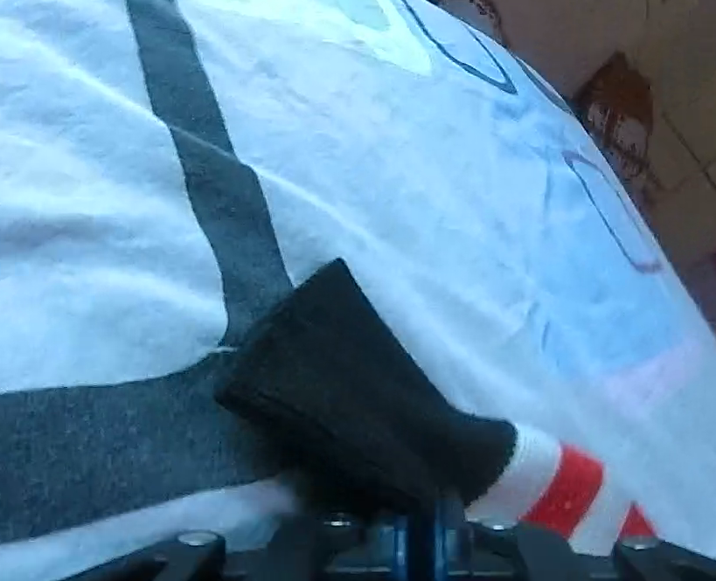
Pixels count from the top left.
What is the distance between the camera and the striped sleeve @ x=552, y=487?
165 mm
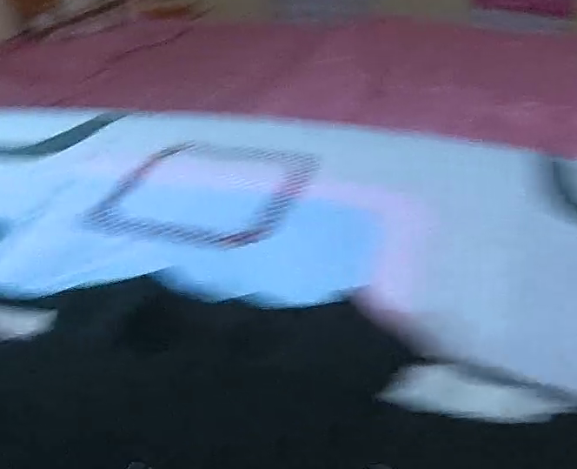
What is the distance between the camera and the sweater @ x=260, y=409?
214 mm
